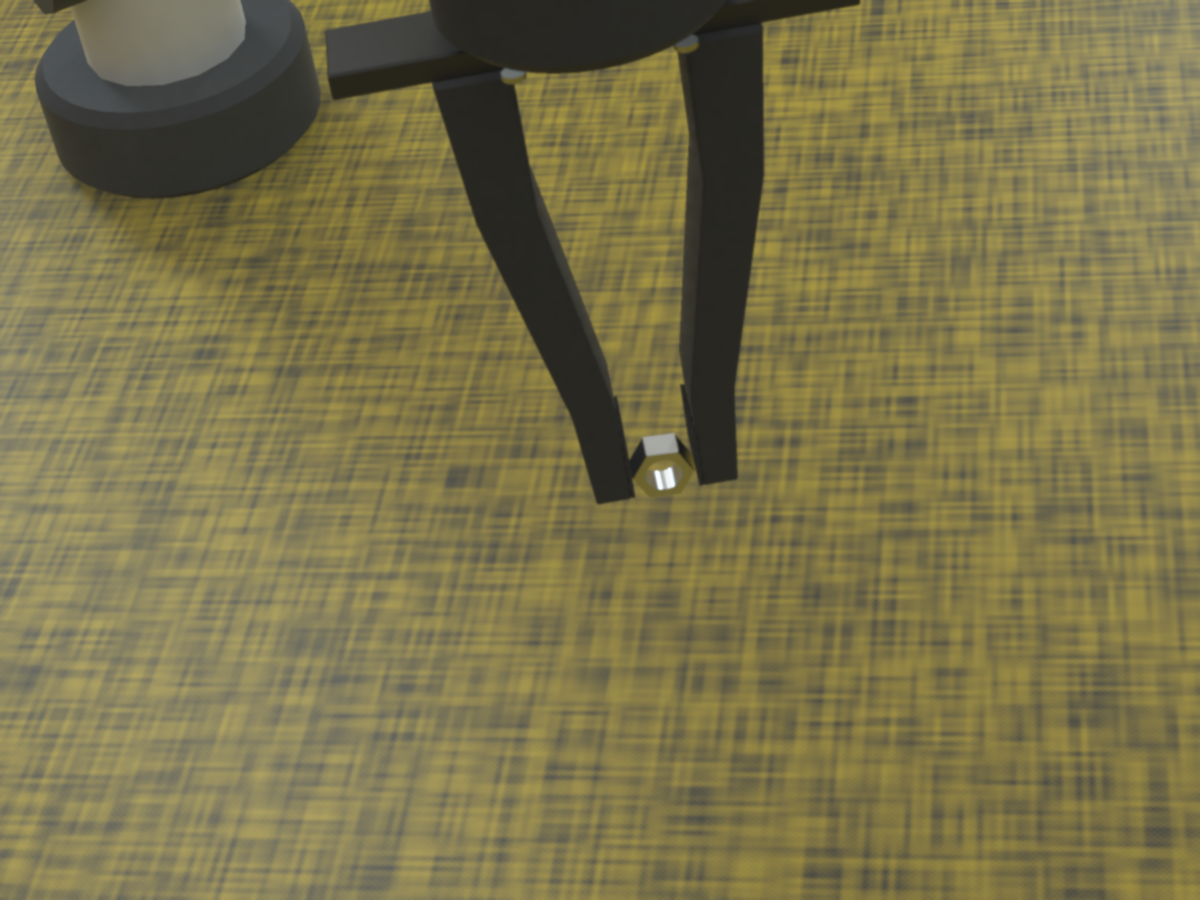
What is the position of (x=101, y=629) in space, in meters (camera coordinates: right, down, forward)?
(-0.138, 0.050, 0.676)

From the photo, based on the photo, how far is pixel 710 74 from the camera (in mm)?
492

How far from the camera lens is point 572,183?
0.810 meters

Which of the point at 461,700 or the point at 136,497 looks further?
the point at 136,497

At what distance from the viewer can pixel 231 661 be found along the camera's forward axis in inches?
25.98

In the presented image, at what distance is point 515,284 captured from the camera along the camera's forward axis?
1.705 ft

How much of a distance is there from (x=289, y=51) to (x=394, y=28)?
1.133ft

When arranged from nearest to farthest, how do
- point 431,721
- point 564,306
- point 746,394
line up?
point 564,306
point 431,721
point 746,394

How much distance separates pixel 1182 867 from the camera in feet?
1.861

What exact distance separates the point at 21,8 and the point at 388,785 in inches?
17.76

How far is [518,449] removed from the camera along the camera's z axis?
27.99 inches

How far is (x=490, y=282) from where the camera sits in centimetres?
77.4

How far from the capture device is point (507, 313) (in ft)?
2.496

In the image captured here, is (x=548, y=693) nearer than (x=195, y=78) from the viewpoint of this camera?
Yes

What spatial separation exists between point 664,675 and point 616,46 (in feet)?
0.713

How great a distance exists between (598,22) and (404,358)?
29.9cm

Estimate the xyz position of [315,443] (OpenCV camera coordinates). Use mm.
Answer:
(-84, -2, 725)
